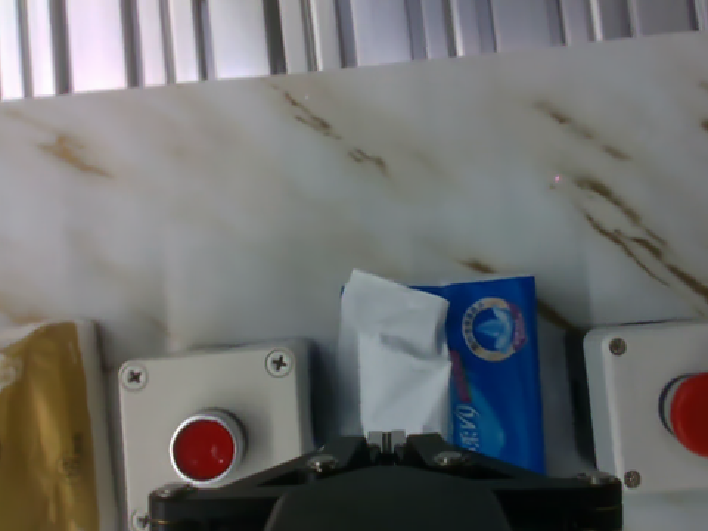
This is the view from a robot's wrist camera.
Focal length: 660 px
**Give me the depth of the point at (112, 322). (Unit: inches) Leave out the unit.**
14.7

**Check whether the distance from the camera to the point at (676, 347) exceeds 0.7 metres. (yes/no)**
No

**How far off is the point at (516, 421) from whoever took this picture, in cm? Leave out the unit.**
31.1

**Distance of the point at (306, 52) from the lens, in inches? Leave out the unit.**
15.0

